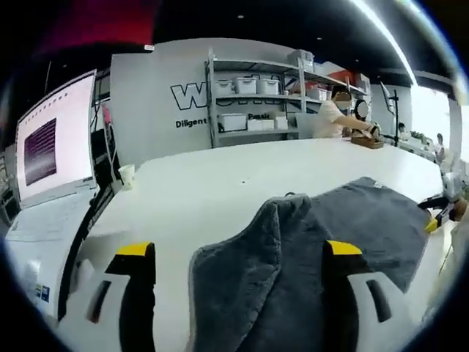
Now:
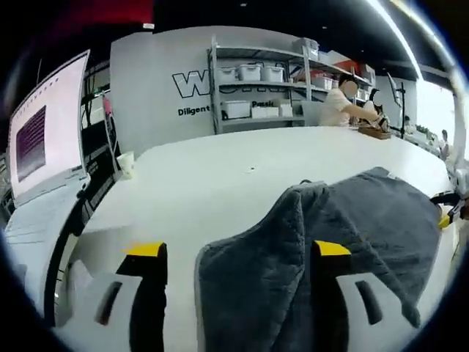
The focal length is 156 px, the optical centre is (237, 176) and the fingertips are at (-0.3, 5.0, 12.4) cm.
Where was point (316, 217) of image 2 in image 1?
[296, 226]
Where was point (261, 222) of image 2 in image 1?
[246, 229]
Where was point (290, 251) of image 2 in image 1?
[267, 252]
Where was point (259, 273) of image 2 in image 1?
[242, 271]
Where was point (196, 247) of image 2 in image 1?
[190, 250]
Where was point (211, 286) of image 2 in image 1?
[203, 282]
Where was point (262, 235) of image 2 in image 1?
[246, 240]
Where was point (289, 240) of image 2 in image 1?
[267, 243]
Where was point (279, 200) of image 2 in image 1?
[260, 210]
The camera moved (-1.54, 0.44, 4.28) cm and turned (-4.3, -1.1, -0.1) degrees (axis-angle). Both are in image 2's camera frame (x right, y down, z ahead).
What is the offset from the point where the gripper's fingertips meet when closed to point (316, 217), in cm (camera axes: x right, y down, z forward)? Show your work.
In image 1: (296, 226)
Lens distortion: too large to triangulate
Depth ≈ 23.3 cm
Right of the camera ≈ 13.5 cm
Down from the camera ≈ 6.9 cm
From the fingertips = (right, down, depth) - fingertips = (13.5, 6.9, 23.3) - (-0.3, 5.0, 12.4) = (13.8, 1.9, 10.9) cm
Would the fingertips close on that exact spot? no
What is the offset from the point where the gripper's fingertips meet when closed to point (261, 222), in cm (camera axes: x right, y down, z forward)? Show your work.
In image 1: (246, 229)
Lens distortion: too large to triangulate
Depth ≈ 21.4 cm
Right of the camera ≈ 3.5 cm
Down from the camera ≈ 6.6 cm
From the fingertips = (right, down, depth) - fingertips = (3.5, 6.6, 21.4) - (-0.3, 5.0, 12.4) = (3.8, 1.6, 9.0) cm
Would the fingertips close on that exact spot? no
